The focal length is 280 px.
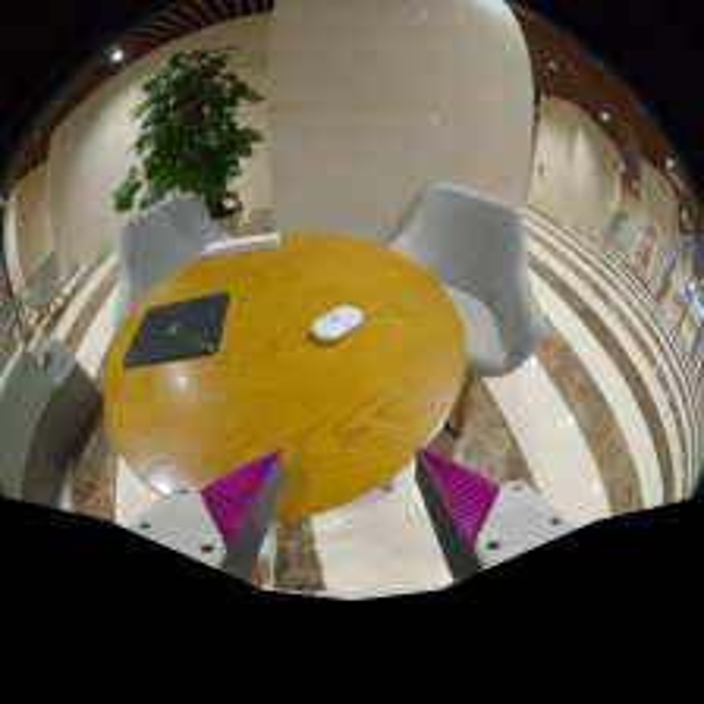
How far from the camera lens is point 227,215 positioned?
1753 mm

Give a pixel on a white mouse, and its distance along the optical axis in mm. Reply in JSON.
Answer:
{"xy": [337, 322], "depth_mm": 499}

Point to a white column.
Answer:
(394, 111)

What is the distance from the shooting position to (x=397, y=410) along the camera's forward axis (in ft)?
1.303

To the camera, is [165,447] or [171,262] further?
[171,262]

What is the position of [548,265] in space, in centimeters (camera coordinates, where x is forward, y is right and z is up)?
(273.6, 252.2, 110.0)

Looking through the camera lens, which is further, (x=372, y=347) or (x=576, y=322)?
(x=576, y=322)

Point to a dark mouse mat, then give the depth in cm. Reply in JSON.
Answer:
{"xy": [177, 328], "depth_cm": 50.9}

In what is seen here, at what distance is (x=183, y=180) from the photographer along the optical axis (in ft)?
3.727

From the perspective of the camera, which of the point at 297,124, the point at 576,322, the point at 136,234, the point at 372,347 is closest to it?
the point at 372,347

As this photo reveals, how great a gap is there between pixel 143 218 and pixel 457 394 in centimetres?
147.2

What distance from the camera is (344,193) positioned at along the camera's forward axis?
111.4cm

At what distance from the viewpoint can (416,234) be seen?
44.85 inches

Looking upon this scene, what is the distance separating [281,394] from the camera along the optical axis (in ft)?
1.350

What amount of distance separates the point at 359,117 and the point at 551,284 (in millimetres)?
2698

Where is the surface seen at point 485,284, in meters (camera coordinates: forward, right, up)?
(1.147, 0.618, 0.310)

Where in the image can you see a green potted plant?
(196, 127)

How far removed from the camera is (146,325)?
0.516 m

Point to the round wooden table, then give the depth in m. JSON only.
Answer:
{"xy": [300, 394], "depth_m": 0.414}

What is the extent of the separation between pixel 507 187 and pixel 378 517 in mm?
1826

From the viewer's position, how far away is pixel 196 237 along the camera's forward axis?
3.764 feet

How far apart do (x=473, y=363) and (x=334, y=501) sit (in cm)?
75.7
